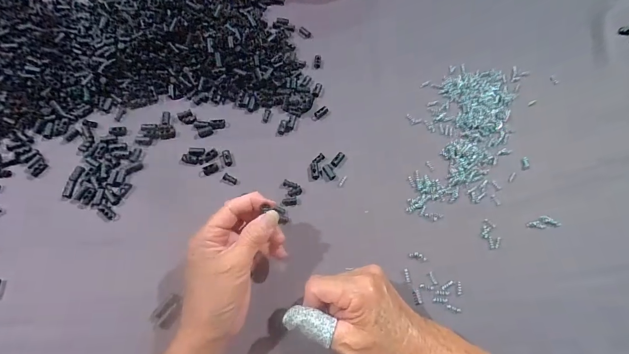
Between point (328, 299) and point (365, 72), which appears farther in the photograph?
point (365, 72)

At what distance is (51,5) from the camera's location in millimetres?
477

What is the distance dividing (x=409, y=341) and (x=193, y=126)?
0.335 meters

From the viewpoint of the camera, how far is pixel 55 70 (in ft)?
1.351

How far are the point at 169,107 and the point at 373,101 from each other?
271 mm

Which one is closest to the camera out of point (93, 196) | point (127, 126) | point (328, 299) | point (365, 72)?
point (328, 299)

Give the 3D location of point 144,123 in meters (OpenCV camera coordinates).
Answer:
(-0.215, -0.067, 0.401)

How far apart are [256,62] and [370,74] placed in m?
0.158

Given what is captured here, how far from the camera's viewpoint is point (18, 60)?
410 mm

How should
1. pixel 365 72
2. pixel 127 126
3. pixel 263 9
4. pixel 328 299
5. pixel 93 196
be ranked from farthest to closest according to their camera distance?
pixel 263 9 > pixel 365 72 > pixel 127 126 > pixel 93 196 > pixel 328 299

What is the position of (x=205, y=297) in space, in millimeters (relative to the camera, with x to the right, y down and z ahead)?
(-87, 95, 252)

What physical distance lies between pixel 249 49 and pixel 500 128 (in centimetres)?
34.9

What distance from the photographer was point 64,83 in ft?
1.337

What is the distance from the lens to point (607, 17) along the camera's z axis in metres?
0.526

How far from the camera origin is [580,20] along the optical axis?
1.684 ft

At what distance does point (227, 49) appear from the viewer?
418 millimetres

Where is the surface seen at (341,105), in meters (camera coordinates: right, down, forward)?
(0.036, -0.096, 0.430)

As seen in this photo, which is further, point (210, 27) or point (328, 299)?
point (210, 27)

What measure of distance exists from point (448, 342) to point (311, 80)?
345 millimetres

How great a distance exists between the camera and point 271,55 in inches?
17.28

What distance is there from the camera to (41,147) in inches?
15.14

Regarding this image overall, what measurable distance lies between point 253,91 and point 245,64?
3.6 centimetres

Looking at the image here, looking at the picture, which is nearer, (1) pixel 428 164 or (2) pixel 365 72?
(1) pixel 428 164
